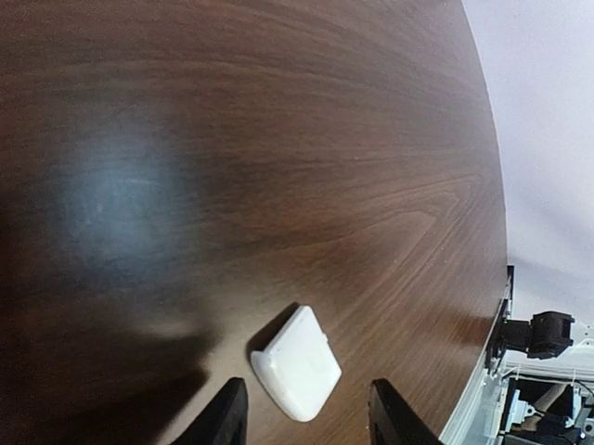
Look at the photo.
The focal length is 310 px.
Prompt: Would the thin white plastic battery cover at 298,370 remain out ahead of the end effector after it moves 0.7 inches forward? Yes or no?
Response: yes

Prompt: Does the direction the gripper faces take it within 0.4 inches of the thin white plastic battery cover at 298,370? Yes or no?
Response: no

